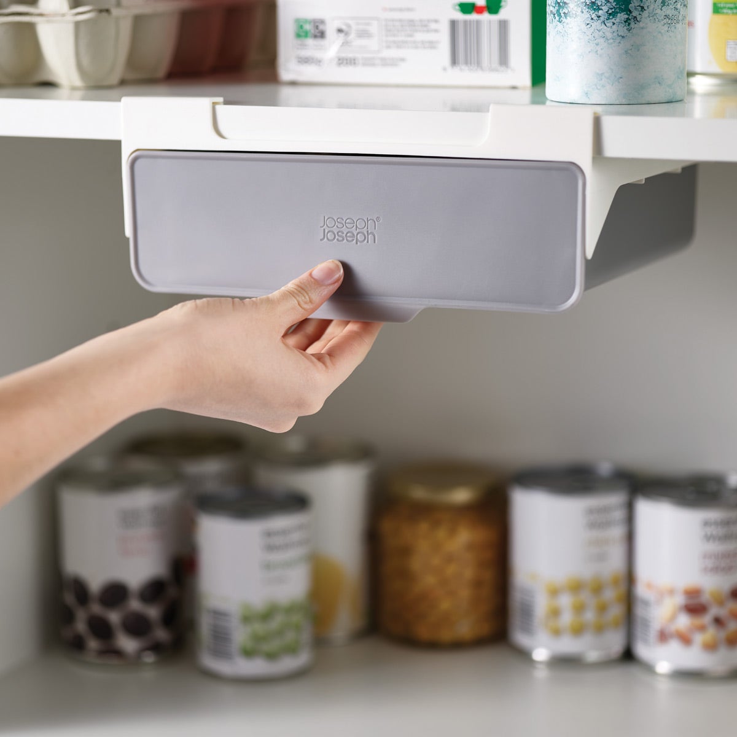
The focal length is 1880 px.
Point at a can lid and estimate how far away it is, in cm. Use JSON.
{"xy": [114, 476], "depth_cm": 117.1}
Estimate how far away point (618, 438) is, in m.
1.178
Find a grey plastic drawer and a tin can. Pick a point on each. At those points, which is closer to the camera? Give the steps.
Grey plastic drawer: at (361, 228), depth ≈ 88.8 cm
Tin can: at (330, 522), depth ≈ 116.8 cm
Depths: 88.8 < 116.8
Answer: grey plastic drawer
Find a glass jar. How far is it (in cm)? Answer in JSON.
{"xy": [443, 556], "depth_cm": 114.2}
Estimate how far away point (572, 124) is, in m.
0.851
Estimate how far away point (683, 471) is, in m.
1.165
